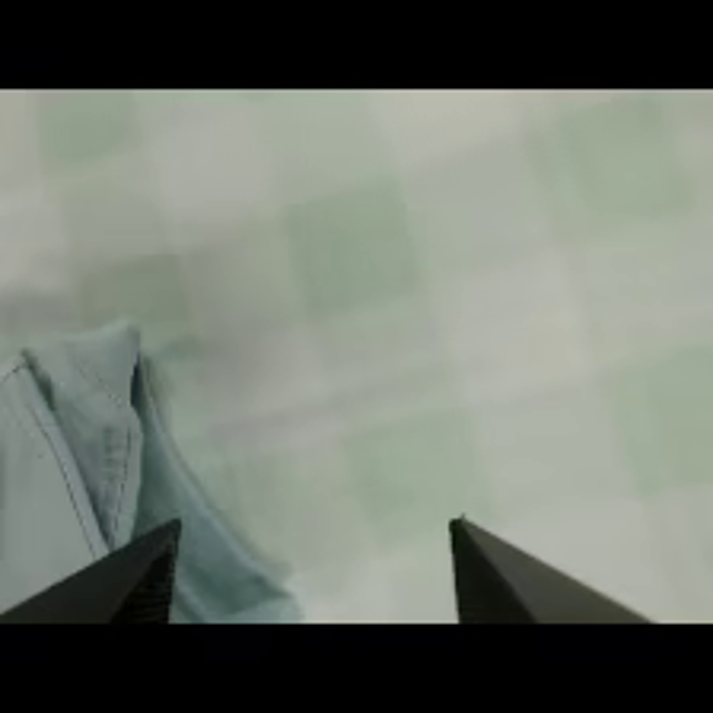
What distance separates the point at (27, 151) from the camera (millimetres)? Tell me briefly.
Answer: The estimated depth of the point at (27, 151) from the camera is 276 millimetres.
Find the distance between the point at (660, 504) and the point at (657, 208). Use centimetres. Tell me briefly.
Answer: Measured in 3D, the distance from the point at (660, 504) to the point at (657, 208) is 8.9 centimetres.
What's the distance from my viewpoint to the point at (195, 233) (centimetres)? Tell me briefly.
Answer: Looking through the camera, the point at (195, 233) is about 25.8 centimetres away.
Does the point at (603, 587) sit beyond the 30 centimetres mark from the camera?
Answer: no
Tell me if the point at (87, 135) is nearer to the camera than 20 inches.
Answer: yes
